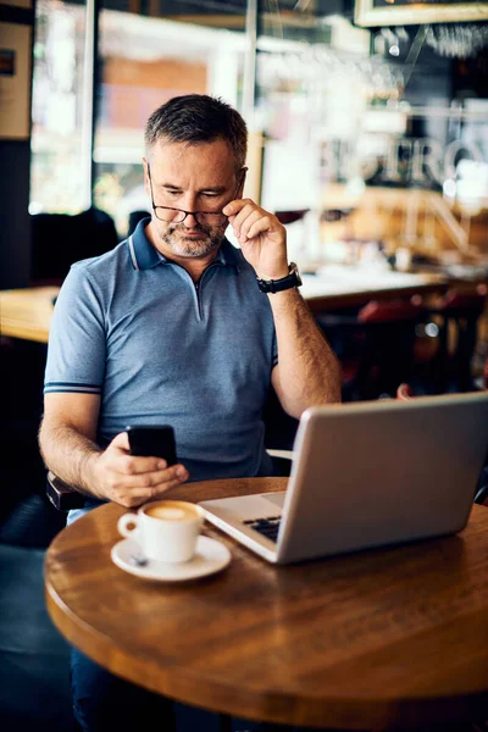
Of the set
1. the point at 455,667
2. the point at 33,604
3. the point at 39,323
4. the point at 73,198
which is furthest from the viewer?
the point at 73,198

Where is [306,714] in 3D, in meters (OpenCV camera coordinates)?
(0.07, 0.38, 1.03)

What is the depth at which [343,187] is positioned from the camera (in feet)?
30.5

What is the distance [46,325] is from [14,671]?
127 centimetres

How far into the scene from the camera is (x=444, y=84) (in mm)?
9656

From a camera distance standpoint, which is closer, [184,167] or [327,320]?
[184,167]

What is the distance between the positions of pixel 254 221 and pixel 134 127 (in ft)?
15.5

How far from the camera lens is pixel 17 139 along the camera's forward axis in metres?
4.25

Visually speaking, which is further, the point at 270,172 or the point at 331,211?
the point at 270,172

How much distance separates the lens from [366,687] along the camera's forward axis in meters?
1.05

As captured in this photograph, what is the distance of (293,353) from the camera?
2051 mm

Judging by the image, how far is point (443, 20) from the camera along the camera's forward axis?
16.2 feet

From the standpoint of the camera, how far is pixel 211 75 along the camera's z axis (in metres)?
7.41

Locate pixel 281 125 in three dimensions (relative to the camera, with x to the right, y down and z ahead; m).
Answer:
(0.33, -2.13, 8.29)

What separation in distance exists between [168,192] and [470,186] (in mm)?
7105

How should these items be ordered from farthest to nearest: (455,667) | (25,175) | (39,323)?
(25,175)
(39,323)
(455,667)

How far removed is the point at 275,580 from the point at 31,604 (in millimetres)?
1645

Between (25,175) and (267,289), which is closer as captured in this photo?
(267,289)

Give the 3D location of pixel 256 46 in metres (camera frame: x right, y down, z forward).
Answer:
(0.10, -2.48, 7.30)

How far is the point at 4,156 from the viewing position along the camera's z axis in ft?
13.9

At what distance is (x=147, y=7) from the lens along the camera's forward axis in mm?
6422

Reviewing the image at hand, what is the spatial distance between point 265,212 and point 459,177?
7.11 meters

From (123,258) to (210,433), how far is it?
0.42 metres
